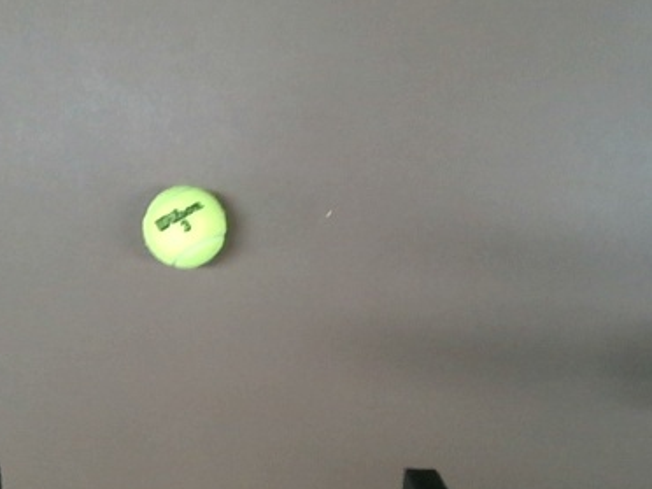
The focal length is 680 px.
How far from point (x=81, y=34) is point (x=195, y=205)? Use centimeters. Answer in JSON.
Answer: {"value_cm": 19.1}
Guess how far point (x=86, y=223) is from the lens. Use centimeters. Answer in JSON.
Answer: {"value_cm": 59.3}
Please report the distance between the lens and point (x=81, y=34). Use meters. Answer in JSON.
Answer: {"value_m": 0.575}
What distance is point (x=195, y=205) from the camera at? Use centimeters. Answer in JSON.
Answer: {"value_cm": 54.2}
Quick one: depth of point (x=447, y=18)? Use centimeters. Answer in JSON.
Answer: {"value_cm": 58.5}
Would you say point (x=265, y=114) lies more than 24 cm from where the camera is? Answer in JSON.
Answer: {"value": true}
